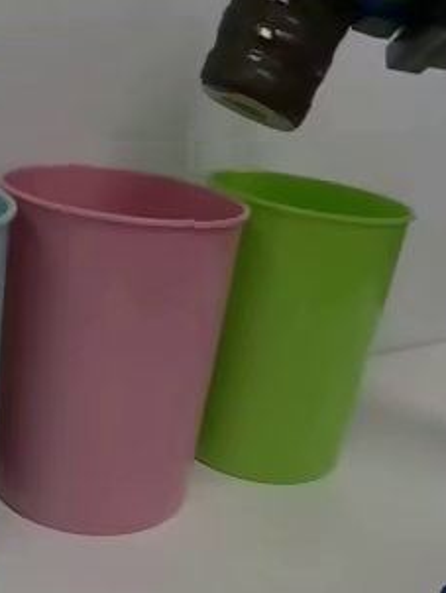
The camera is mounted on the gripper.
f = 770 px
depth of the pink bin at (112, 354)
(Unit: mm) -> Measured from the camera, the pink bin at (112, 354) is 450 millimetres away.
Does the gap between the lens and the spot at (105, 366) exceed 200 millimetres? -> Yes.
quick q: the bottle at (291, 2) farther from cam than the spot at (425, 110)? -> No.
